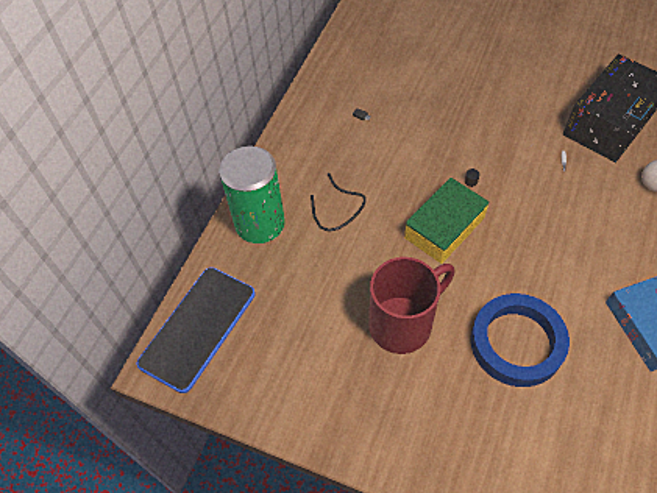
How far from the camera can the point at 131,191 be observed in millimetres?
878

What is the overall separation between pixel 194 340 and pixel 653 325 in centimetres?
52.7

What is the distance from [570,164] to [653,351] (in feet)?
0.95

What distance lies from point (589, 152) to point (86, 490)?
1.25m

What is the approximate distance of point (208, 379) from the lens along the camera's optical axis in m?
0.75

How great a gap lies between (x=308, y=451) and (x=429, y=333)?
19.3 centimetres

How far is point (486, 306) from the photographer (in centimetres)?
76.4

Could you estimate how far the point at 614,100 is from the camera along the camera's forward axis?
2.875 ft

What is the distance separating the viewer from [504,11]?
1.07 metres

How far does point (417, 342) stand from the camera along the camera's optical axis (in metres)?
0.74

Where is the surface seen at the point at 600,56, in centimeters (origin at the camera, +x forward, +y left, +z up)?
(100.6, -41.4, 28.9)

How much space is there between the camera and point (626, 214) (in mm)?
853

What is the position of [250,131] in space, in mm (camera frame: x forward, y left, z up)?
(1194, 142, 208)

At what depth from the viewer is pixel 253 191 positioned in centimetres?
75.0

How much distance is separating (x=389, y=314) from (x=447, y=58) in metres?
0.51

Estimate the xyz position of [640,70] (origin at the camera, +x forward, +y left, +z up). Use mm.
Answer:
(903, -428, 240)

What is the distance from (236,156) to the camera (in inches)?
30.28
